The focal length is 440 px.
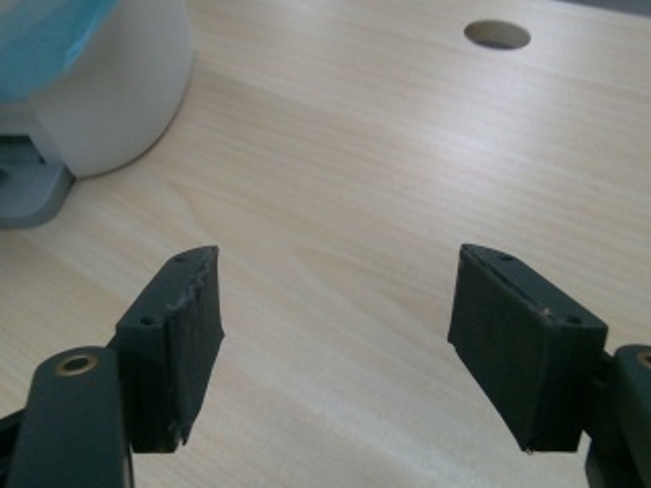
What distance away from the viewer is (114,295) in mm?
200

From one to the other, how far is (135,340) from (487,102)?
11.34 inches

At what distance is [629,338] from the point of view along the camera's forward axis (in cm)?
19.6

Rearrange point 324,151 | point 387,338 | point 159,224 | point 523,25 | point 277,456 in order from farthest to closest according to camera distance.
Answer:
point 523,25 > point 324,151 > point 159,224 > point 387,338 > point 277,456

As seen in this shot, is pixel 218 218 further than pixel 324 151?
No

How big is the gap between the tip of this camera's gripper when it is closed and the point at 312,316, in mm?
88

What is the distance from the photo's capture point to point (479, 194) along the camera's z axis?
0.805 ft

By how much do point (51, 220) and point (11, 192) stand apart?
1.06 inches

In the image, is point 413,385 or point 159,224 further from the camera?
point 159,224

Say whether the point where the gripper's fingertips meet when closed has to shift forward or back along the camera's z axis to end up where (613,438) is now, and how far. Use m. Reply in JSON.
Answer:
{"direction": "back", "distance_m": 0.046}

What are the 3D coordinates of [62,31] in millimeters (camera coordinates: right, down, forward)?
(-107, -86, 171)

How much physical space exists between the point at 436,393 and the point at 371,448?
0.112 ft

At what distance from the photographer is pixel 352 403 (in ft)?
0.57

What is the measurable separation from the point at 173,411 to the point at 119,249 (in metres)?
0.17

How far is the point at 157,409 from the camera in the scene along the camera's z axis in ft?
0.22

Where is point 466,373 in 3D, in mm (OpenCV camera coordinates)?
(57, 52, 183)

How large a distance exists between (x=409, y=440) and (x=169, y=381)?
12.5 centimetres

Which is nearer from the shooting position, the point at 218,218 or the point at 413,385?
the point at 413,385

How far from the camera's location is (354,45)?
13.36 inches

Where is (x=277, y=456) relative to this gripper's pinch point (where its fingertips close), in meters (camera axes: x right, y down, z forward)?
(-0.019, 0.072, 0.048)

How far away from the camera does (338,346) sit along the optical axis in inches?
7.42

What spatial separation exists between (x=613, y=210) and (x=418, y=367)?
0.14 metres

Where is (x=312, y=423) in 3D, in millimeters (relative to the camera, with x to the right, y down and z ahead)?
(-5, 69, 169)

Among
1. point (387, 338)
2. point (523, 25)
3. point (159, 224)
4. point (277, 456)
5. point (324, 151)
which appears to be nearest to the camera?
point (277, 456)

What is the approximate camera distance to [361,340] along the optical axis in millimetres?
191

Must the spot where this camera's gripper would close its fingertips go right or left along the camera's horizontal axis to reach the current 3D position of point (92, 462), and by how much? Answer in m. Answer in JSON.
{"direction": "left", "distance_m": 0.026}

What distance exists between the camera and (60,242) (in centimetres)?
21.7
